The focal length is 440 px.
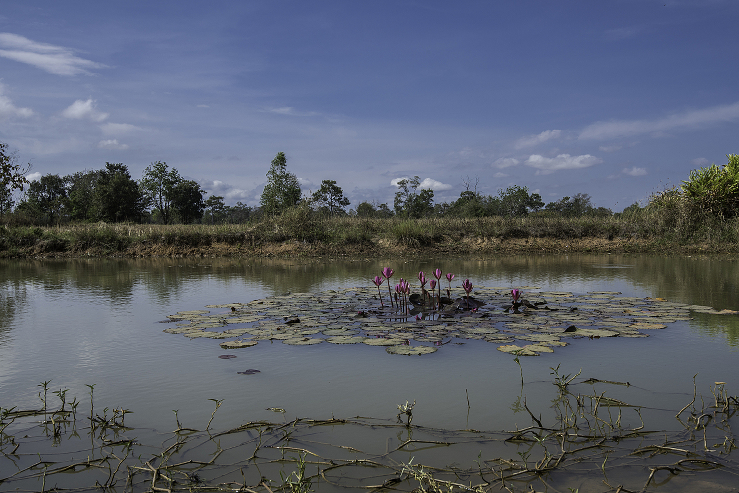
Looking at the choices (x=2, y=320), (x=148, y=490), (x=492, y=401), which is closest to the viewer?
(x=148, y=490)

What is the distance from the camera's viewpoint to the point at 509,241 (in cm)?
1897

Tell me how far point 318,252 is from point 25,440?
15.7m

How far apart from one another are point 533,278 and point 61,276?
10843 millimetres

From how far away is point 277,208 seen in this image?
27.5 m

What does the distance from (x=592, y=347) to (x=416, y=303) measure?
219cm

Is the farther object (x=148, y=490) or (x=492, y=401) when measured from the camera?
(x=492, y=401)

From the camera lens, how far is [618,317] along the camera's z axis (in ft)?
16.3

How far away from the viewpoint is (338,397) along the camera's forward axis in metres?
2.81

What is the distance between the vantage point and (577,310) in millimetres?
5281

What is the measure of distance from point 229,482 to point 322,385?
1172 millimetres

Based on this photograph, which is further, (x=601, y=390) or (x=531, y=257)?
(x=531, y=257)

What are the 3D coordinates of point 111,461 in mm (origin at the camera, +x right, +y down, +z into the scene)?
(-1228, 1024, 2109)

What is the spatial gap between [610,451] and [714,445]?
0.51 meters

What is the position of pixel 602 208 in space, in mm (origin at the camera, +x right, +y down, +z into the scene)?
(18479, -2976, 35156)

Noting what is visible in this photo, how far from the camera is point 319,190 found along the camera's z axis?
48375 mm

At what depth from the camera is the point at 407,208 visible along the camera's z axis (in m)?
35.4

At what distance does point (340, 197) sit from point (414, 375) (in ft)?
159

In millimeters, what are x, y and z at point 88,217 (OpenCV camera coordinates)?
(-30611, -3172, 48406)

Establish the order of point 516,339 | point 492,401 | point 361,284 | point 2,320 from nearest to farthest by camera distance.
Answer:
point 492,401 → point 516,339 → point 2,320 → point 361,284

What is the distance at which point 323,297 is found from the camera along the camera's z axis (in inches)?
260

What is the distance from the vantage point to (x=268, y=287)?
329 inches

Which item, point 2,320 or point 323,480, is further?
point 2,320
